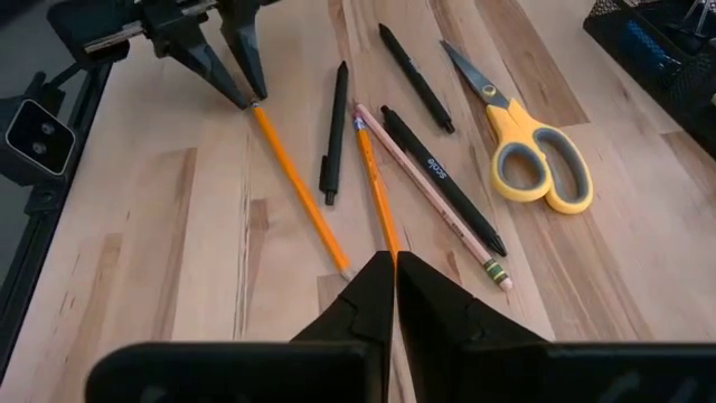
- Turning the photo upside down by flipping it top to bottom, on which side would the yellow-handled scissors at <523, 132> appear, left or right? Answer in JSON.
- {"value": "right"}
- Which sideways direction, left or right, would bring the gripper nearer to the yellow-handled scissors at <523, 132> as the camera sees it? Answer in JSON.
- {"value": "right"}
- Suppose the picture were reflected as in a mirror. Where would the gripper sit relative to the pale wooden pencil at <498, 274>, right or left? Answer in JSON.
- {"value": "right"}
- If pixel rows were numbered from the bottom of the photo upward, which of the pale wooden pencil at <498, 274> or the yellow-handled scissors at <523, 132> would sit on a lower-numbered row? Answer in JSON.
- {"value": "the pale wooden pencil"}
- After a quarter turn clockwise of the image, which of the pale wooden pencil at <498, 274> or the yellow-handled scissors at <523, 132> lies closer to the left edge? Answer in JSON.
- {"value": "the pale wooden pencil"}
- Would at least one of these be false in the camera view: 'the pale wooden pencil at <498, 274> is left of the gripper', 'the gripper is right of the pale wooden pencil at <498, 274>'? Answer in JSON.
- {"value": "yes"}
